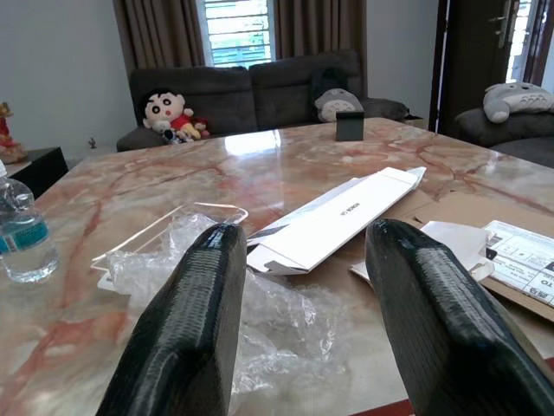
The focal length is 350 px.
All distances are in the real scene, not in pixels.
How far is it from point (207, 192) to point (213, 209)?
3.63 inches

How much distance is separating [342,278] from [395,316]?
0.265 meters

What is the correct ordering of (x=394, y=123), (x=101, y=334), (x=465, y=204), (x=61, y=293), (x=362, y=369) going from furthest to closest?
(x=394, y=123) > (x=465, y=204) > (x=61, y=293) > (x=101, y=334) > (x=362, y=369)

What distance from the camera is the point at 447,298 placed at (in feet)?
0.203

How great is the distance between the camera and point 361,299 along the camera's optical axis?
311mm

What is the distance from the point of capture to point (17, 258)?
37.4 cm

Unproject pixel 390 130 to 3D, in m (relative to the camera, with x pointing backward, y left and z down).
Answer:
(-0.898, -0.284, -0.195)

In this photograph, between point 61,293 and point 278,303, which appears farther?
point 61,293

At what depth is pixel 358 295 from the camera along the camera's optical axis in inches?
12.48

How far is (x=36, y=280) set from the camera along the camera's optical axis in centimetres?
38.9

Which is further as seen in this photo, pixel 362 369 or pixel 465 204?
pixel 465 204

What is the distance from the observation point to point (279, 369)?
9.07 inches

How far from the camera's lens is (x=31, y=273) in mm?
385

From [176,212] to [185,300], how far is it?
483mm

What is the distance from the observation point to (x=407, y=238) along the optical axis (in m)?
0.083

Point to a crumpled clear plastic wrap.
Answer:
(285,320)

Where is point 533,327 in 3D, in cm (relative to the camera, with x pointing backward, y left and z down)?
(-26.8, -19.4, 9.2)

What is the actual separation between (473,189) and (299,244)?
0.328 m
